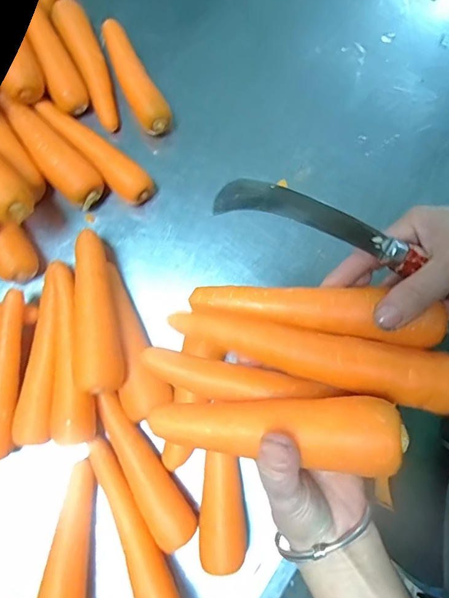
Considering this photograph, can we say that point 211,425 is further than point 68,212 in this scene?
No

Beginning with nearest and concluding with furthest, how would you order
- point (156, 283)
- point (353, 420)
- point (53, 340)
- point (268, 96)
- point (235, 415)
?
point (353, 420)
point (235, 415)
point (53, 340)
point (156, 283)
point (268, 96)

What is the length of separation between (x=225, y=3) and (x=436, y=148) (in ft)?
1.09

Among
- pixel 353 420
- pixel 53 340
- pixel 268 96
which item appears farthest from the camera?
pixel 268 96

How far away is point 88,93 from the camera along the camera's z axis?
0.49 m

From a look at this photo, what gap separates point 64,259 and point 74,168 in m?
0.10

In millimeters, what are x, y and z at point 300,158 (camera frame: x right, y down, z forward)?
(92, -169, 502)

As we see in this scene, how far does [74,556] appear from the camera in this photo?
1.248 ft

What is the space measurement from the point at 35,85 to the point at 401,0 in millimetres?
478

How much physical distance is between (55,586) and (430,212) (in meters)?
0.42

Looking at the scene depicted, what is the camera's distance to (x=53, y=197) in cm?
47.8

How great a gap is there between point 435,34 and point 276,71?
0.22 metres

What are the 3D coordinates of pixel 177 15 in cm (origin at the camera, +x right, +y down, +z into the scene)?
(-6.2, -37.5, 55.3)

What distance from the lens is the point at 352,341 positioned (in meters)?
0.26

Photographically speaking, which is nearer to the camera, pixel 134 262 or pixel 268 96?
pixel 134 262

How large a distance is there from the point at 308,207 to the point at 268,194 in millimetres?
26

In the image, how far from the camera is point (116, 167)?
0.47 metres

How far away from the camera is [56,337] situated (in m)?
0.41

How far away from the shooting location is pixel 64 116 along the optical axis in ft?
1.59

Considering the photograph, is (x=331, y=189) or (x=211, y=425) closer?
(x=211, y=425)

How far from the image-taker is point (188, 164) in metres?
0.50

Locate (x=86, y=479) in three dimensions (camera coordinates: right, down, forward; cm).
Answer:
(-13.3, 17.5, 40.8)

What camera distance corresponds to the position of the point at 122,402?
0.41 m
